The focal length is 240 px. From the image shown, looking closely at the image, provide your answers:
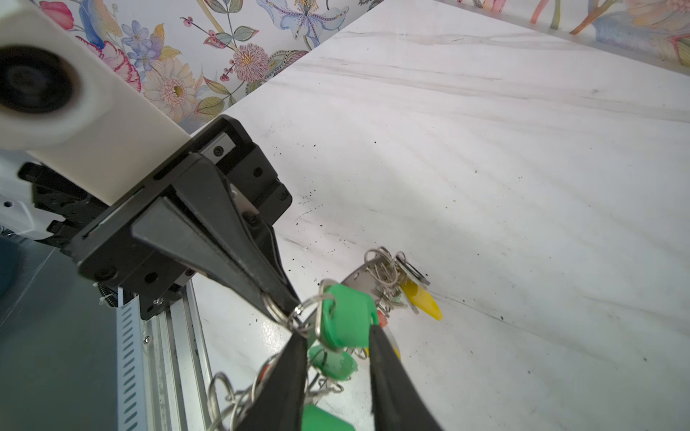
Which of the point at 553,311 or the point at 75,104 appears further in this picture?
the point at 553,311

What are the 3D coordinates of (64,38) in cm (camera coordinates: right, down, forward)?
(-7.9, -4.5, 7.0)

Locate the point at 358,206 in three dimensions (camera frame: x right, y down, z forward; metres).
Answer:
(0.033, 0.004, 0.355)

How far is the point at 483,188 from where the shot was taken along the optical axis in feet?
1.038

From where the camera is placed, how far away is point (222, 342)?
0.313m

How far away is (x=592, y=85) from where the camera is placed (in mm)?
344

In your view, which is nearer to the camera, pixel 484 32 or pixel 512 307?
pixel 512 307

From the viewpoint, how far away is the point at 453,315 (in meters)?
0.259

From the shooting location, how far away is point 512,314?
245 mm

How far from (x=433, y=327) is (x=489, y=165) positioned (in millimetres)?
214

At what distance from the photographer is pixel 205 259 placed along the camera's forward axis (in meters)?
0.101

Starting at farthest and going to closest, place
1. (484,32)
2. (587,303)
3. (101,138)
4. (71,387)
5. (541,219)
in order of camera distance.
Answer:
(484,32) > (71,387) > (541,219) > (587,303) > (101,138)

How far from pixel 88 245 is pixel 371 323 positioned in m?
0.130

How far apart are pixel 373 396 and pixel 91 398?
45.7 centimetres

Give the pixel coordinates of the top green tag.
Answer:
(347, 317)

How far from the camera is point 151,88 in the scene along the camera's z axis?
0.534m

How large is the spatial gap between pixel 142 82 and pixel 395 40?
1.825 ft

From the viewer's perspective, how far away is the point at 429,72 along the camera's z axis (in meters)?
0.449
